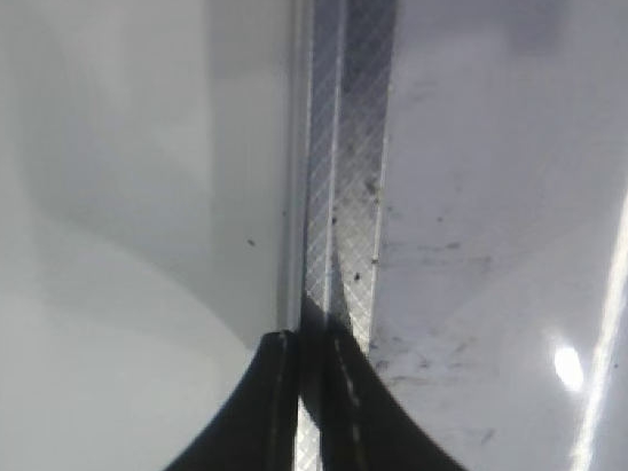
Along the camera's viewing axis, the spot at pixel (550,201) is 14 centimeters out.
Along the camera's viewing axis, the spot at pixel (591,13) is 13 centimeters out.
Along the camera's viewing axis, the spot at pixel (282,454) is 7 centimeters out.
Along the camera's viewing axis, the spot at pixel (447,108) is 13 centimeters out.
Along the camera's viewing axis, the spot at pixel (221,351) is 14 centimeters out.
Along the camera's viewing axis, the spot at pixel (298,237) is 13 centimeters out.
